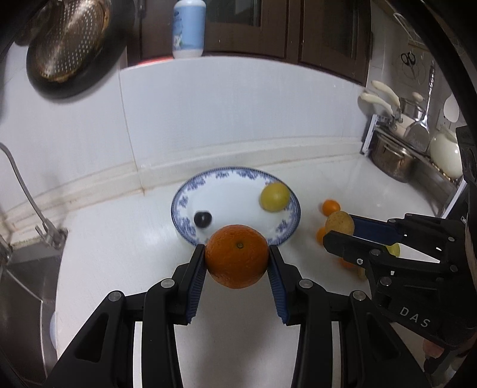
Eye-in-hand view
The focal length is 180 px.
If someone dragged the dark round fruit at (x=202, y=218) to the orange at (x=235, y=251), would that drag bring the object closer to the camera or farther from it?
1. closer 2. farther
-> 1. closer
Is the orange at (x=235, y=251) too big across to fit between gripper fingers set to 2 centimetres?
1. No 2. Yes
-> 2. Yes
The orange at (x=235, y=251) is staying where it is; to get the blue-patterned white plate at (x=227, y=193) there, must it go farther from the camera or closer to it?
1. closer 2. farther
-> 1. closer
